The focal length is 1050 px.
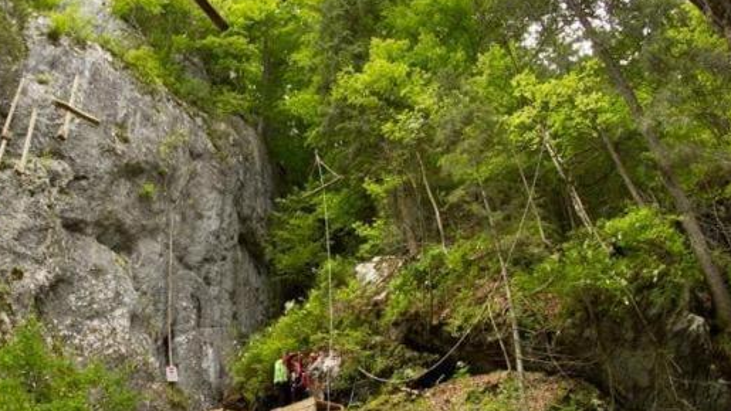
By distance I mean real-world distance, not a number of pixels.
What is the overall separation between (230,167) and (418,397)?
10.8m

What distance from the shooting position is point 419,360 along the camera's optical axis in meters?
18.4

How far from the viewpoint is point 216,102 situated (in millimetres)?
27641

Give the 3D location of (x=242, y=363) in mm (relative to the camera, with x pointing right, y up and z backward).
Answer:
(-2502, -3206, -21024)

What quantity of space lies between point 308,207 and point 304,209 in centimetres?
21

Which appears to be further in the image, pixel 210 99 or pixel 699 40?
pixel 210 99

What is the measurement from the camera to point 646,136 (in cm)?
1750

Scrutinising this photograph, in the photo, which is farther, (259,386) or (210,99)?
(210,99)

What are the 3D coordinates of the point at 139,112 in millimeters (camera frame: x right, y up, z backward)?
(-5395, 2233, -24620)

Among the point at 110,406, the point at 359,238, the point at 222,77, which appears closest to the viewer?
the point at 110,406

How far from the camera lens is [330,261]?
20913 millimetres

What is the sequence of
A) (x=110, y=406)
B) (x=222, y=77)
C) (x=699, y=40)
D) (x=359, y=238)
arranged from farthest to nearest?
(x=222, y=77)
(x=359, y=238)
(x=699, y=40)
(x=110, y=406)

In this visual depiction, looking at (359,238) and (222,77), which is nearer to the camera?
(359,238)

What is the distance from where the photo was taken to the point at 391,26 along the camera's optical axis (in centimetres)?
2396

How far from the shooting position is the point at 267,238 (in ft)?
87.8

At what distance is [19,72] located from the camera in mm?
22795

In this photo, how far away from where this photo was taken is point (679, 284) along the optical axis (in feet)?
55.4

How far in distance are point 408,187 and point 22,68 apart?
9.10 metres

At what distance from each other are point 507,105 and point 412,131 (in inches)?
76.7

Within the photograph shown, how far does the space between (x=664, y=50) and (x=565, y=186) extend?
9.41 feet

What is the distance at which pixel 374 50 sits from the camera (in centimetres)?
2186

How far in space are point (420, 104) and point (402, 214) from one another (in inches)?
96.2

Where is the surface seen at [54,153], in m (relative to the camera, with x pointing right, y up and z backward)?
(-6.78, 1.14, -22.23)
